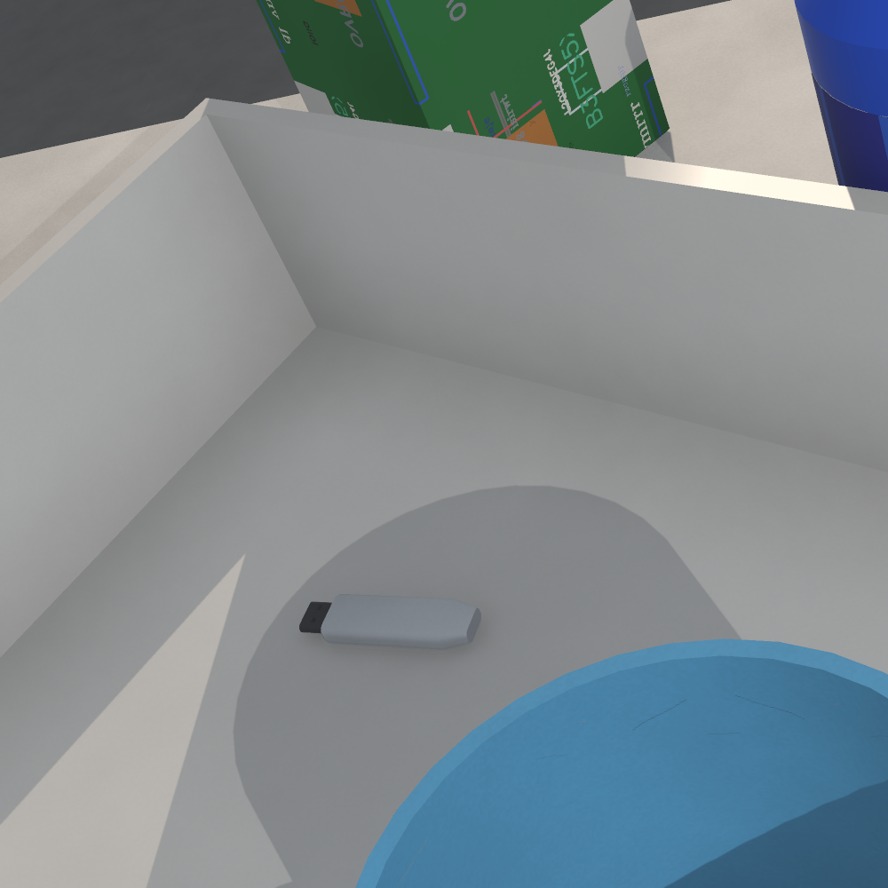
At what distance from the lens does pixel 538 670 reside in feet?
1.170

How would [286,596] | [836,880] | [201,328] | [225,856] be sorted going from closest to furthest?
[836,880], [225,856], [286,596], [201,328]

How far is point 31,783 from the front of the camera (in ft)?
1.263

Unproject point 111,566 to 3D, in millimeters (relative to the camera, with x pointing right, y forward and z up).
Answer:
(-84, 431, -31)

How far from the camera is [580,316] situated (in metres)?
0.392

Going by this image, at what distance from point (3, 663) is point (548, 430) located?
14.5 cm

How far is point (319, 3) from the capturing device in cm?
44.2

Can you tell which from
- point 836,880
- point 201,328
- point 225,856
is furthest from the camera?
point 201,328

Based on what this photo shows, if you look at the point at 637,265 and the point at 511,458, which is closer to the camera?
the point at 637,265

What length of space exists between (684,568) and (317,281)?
0.474ft

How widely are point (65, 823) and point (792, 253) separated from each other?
0.196 metres

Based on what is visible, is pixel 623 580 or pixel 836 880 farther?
pixel 623 580

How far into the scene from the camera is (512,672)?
1.177ft

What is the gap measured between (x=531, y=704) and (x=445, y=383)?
202 mm

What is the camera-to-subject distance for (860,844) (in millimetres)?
259

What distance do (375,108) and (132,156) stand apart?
16.4cm

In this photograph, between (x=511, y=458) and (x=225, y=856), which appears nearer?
(x=225, y=856)

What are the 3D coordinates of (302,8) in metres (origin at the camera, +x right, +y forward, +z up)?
(-0.038, 0.453, 0.115)

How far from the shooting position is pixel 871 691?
0.738 ft

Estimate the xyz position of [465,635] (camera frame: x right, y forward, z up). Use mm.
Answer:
(5, 366, -41)

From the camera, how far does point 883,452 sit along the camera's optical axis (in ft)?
1.177

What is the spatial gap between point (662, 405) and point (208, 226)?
12.8 cm

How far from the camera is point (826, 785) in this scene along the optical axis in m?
0.251
